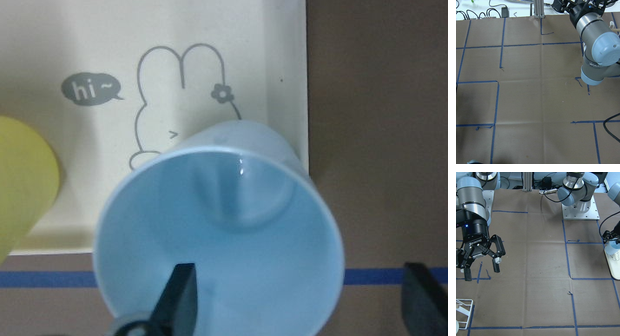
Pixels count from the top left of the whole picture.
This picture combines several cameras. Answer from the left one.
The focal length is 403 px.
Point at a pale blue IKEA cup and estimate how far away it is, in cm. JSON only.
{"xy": [218, 245], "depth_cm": 18.2}
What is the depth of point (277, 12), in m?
0.186
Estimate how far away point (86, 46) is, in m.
0.189
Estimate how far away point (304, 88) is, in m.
0.188
